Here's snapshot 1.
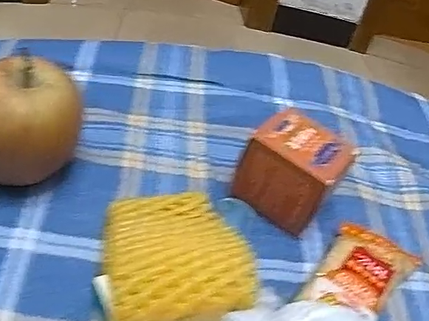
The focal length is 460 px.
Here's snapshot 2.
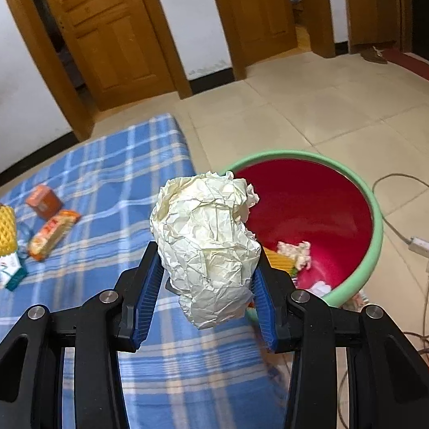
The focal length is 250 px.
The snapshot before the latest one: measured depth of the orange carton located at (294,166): 221 millimeters.
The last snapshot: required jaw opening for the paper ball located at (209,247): 43 millimeters.
